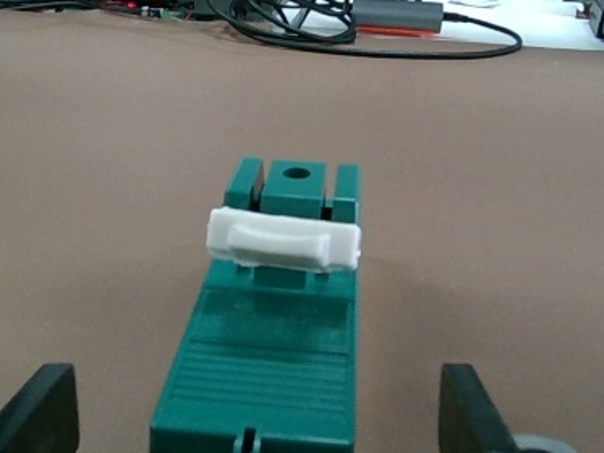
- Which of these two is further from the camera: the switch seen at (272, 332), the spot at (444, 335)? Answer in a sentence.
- Between the switch seen at (272, 332) and the spot at (444, 335), the greater distance from the camera belongs to the spot at (444, 335).
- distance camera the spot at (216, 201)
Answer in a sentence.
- In camera coordinates, the spot at (216, 201) has a depth of 0.288m.
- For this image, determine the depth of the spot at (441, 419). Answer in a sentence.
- The camera is separated from the spot at (441, 419) by 0.153m.
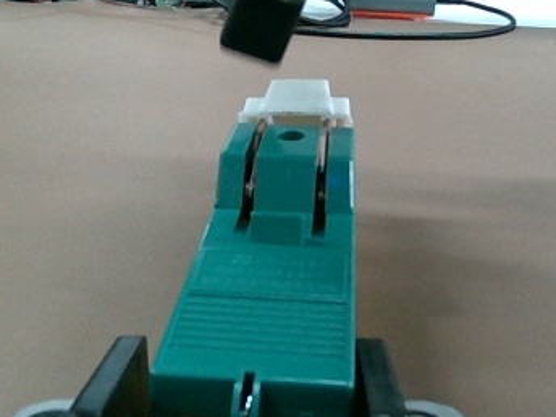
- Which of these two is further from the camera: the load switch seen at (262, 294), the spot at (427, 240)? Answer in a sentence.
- Between the load switch seen at (262, 294) and the spot at (427, 240), the greater distance from the camera belongs to the spot at (427, 240).
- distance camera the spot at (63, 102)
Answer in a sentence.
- In camera coordinates, the spot at (63, 102) has a depth of 0.377m.
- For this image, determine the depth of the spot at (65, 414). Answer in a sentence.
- The camera is separated from the spot at (65, 414) by 0.122m.
